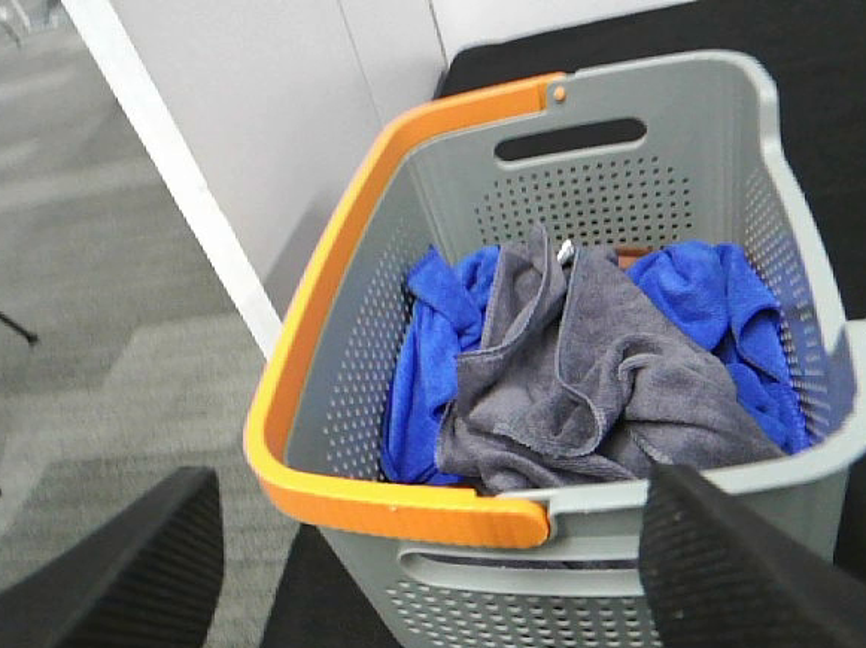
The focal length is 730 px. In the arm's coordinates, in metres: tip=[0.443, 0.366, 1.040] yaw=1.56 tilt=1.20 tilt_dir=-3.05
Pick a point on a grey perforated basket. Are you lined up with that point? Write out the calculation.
Grey perforated basket: at (583, 624)
Where the gripper would land, going straight down: below the picture
Offset right in the picture ≈ 0.015 m
Offset up in the picture ≈ 0.085 m
Picture right, in the arm's axes = (cos(yaw), sin(yaw)) = (cos(1.56), sin(1.56)) = (0.011, 1.000)
Picture up, in the arm's axes = (-sin(yaw), cos(yaw)) = (-1.000, 0.011)
Move = offset right · picture right + offset up · picture up = 0.015 · (0.011, 1.000) + 0.085 · (-1.000, 0.011) = (-0.085, 0.016) m
Target = tip + move = (0.443, 0.366) + (-0.085, 0.016) = (0.358, 0.382) m
Length of the move = √((-0.085)² + 0.016²) = 0.086 m
Lined up (within 0.02 m)? 0.086 ≥ 0.02, so no
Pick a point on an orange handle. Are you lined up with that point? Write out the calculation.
Orange handle: at (330, 285)
Where the gripper would land, going straight down: below the picture
Offset right in the picture ≈ -0.097 m
Offset up in the picture ≈ 0.270 m
Picture right, in the arm's axes = (cos(yaw), sin(yaw)) = (cos(1.56), sin(1.56)) = (0.011, 1.000)
Picture up, in the arm's axes = (-sin(yaw), cos(yaw)) = (-1.000, 0.011)
Move = offset right · picture right + offset up · picture up = -0.097 · (0.011, 1.000) + 0.270 · (-1.000, 0.011) = (-0.271, -0.094) m
Target = tip + move = (0.443, 0.366) + (-0.271, -0.094) = (0.172, 0.272) m
Length of the move = √((-0.271)² + (-0.094)²) = 0.287 m
Lined up (within 0.02 m)? 0.287 ≥ 0.02, so no
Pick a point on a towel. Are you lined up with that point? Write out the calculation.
Towel: at (590, 382)
Where the gripper would land, going straight down: below the picture
Offset right in the picture ≈ 0.042 m
Offset up in the picture ≈ 0.204 m
Picture right, in the arm's axes = (cos(yaw), sin(yaw)) = (cos(1.56), sin(1.56)) = (0.011, 1.000)
Picture up, in the arm's axes = (-sin(yaw), cos(yaw)) = (-1.000, 0.011)
Move = offset right · picture right + offset up · picture up = 0.042 · (0.011, 1.000) + 0.204 · (-1.000, 0.011) = (-0.204, 0.044) m
Target = tip + move = (0.443, 0.366) + (-0.204, 0.044) = (0.239, 0.410) m
Length of the move = √((-0.204)² + 0.044²) = 0.209 m
Lined up (within 0.02 m)? 0.209 ≥ 0.02, so no
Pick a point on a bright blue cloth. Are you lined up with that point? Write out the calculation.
Bright blue cloth: at (427, 350)
Where the gripper would land, going straight down: below the picture
Offset right in the picture ≈ -0.059 m
Offset up in the picture ≈ 0.289 m
Picture right, in the arm's axes = (cos(yaw), sin(yaw)) = (cos(1.56), sin(1.56)) = (0.011, 1.000)
Picture up, in the arm's axes = (-sin(yaw), cos(yaw)) = (-1.000, 0.011)
Move = offset right · picture right + offset up · picture up = -0.059 · (0.011, 1.000) + 0.289 · (-1.000, 0.011) = (-0.290, -0.056) m
Target = tip + move = (0.443, 0.366) + (-0.290, -0.056) = (0.153, 0.310) m
Length of the move = √((-0.290)² + (-0.056)²) = 0.295 m
Lined up (within 0.02 m)? 0.295 ≥ 0.02, so no
